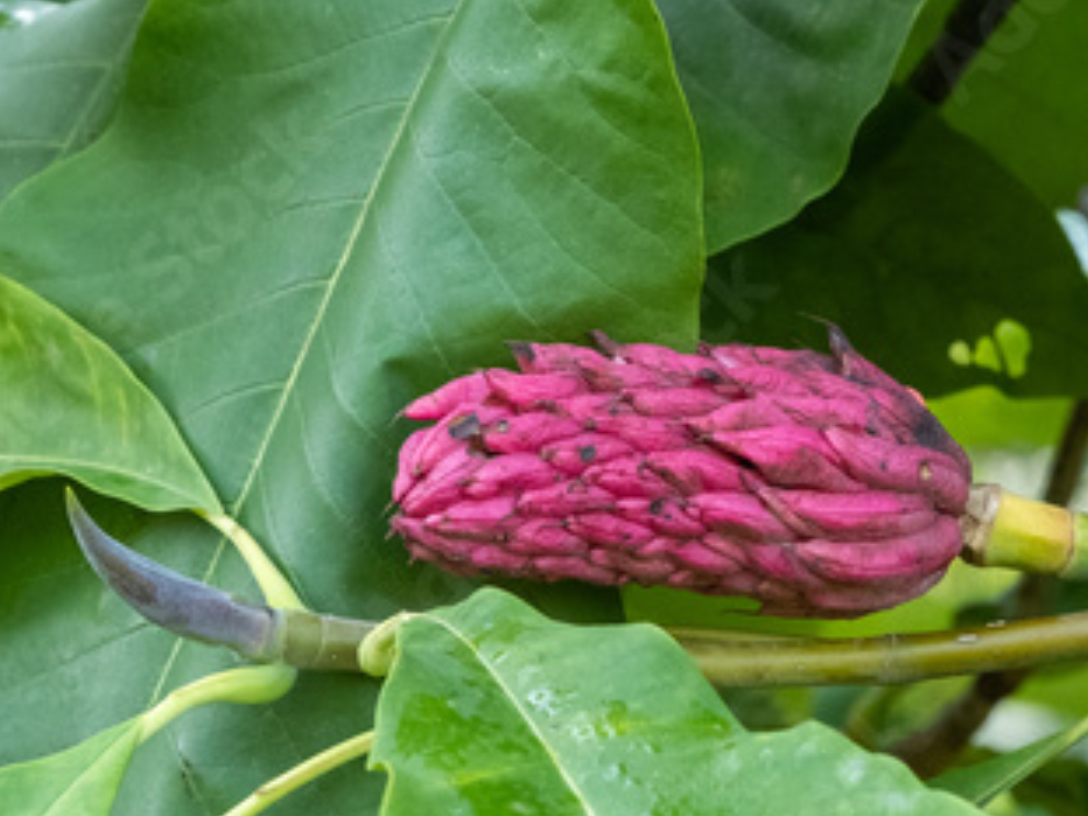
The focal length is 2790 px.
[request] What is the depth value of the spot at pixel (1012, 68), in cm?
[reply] That's 73.1 centimetres.
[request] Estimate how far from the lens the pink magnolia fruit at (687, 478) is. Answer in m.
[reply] 0.496 metres, roughly.
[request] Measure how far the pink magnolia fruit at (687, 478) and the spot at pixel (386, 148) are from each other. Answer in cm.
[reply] Approximately 10.2 centimetres.
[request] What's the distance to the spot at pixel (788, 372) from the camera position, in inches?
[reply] 20.1 inches, roughly.
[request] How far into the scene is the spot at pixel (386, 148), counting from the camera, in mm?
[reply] Its depth is about 549 millimetres.
